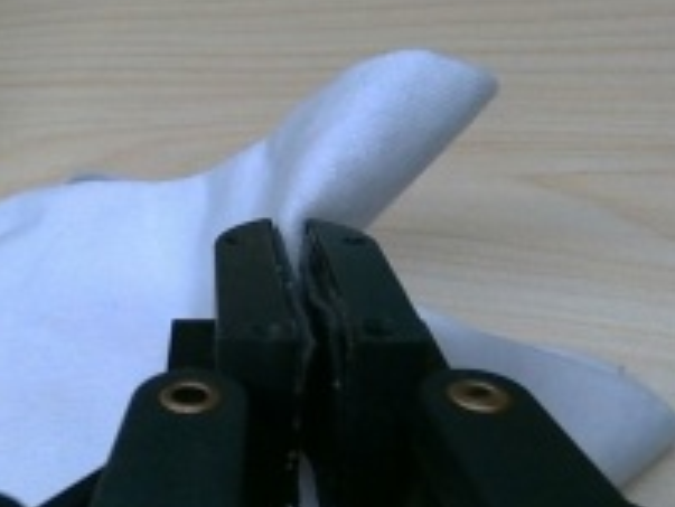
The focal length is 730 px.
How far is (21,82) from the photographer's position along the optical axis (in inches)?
10.01

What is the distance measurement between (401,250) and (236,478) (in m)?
0.139

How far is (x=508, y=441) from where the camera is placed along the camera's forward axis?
0.221ft

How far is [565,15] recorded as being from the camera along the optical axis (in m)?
0.242

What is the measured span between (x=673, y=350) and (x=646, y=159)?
5.6cm

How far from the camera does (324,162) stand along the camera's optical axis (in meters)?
0.122

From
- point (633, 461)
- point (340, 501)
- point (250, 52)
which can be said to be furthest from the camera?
point (250, 52)

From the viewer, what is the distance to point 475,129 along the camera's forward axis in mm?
218

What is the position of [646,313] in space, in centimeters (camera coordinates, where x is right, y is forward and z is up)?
(6.9, 17.9, -1.4)

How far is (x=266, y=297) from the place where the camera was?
0.283ft

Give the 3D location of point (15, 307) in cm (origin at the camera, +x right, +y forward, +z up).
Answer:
(-8.4, 18.0, -1.4)

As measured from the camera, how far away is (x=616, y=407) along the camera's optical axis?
14.7cm

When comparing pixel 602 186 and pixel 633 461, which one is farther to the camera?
pixel 602 186

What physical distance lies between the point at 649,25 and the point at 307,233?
16.5cm

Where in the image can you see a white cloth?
(68, 320)

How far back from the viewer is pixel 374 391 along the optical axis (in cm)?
7.8

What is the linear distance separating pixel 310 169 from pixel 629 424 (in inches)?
2.99

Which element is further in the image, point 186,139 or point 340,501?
point 186,139
